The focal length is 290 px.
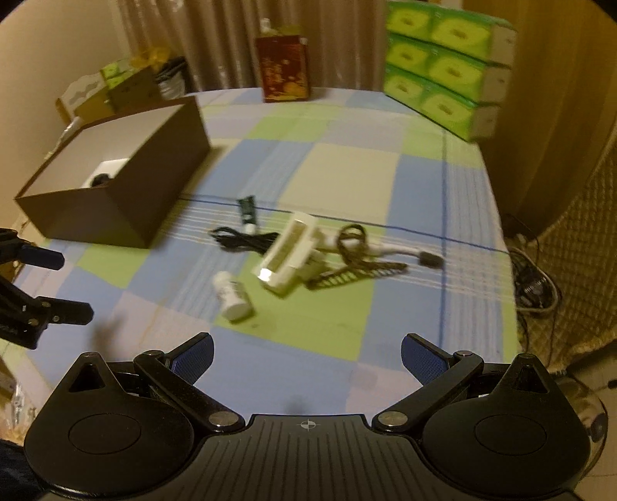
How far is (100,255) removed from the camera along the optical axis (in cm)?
36.2

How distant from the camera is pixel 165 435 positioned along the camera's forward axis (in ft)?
0.15

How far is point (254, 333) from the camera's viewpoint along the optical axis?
0.909 feet

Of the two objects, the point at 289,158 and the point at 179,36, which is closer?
the point at 289,158

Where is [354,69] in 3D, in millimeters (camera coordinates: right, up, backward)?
(243, 1050, -1255)

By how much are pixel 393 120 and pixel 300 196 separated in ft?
0.95

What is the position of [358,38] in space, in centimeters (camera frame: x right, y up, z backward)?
(24.9, 114.8, -109.5)

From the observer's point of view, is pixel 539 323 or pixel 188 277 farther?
pixel 539 323

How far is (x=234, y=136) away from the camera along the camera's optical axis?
20.37 inches

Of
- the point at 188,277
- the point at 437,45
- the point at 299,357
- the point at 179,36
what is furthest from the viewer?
the point at 179,36

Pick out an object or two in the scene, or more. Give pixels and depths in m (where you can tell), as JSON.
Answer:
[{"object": "black cable", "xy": [242, 239]}, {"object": "brown box", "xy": [127, 215], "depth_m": 0.309}, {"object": "white bottle", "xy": [233, 295], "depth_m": 0.274}, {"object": "brown braided cord", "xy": [358, 262]}, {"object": "red carton", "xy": [287, 69], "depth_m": 0.516}, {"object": "white oblong case", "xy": [289, 251], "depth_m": 0.297}]

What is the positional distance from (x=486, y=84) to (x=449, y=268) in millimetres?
348

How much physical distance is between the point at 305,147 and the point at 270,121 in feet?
0.46

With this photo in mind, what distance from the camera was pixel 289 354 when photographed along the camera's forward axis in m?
0.26

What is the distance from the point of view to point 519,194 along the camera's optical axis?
679mm

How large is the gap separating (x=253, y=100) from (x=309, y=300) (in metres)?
0.58

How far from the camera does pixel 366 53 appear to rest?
1.16 meters

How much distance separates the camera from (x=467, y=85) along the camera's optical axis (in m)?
0.37
